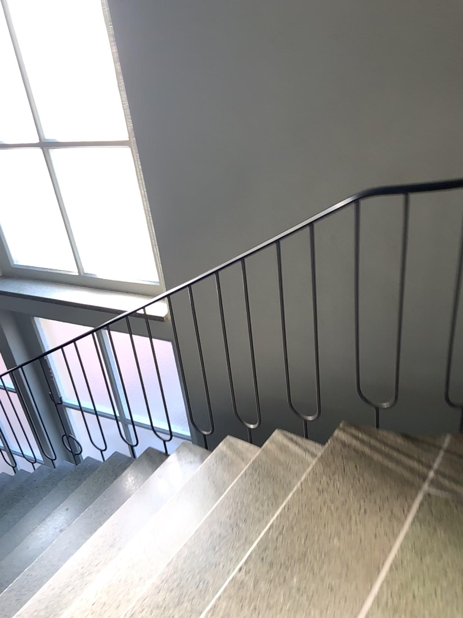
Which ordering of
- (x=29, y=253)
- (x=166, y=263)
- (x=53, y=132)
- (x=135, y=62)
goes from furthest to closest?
(x=29, y=253) > (x=53, y=132) > (x=166, y=263) > (x=135, y=62)

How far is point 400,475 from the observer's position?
1.73m

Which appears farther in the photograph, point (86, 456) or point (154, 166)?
point (86, 456)

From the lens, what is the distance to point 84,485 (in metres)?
3.05

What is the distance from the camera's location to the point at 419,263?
2035 mm

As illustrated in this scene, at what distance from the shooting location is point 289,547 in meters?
1.53

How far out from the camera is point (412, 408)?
2.39m

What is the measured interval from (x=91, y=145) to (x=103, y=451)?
206 cm

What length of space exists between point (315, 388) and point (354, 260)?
0.56 m

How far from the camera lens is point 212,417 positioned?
2848mm

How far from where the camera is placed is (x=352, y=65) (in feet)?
5.92

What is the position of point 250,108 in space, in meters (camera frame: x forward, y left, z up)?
(2.04, -0.07, 0.79)

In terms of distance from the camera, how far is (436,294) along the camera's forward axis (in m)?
2.07

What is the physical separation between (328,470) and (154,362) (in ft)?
4.52

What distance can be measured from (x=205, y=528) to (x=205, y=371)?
42.5 inches

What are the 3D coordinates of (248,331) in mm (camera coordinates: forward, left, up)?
(2621, -81, -120)

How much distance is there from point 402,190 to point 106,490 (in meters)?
2.13

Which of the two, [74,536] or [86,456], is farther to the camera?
[86,456]

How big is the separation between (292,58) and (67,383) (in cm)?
298

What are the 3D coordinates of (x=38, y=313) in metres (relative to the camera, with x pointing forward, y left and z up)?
(3.52, 1.33, -0.05)

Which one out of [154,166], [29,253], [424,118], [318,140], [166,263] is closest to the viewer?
[424,118]

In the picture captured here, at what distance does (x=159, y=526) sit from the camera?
2080 mm
